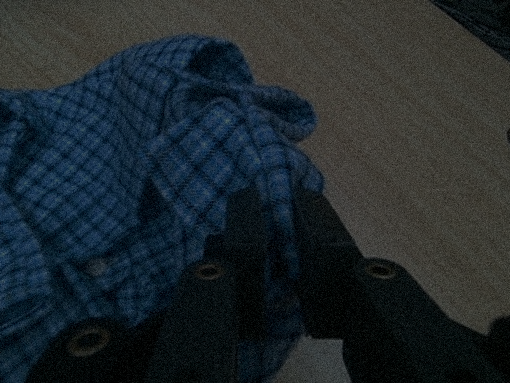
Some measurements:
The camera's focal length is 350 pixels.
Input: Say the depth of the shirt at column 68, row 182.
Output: About 18.3 centimeters
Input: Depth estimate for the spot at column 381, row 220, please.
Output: About 23.8 centimeters
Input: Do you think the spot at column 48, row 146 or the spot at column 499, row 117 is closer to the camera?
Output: The spot at column 48, row 146
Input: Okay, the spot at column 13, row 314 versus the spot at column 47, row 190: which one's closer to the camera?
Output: The spot at column 13, row 314
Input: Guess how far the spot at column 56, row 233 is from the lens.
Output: About 16.9 centimeters
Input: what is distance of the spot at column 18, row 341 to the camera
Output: About 12.7 centimeters
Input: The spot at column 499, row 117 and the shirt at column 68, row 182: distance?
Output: About 35.5 centimeters
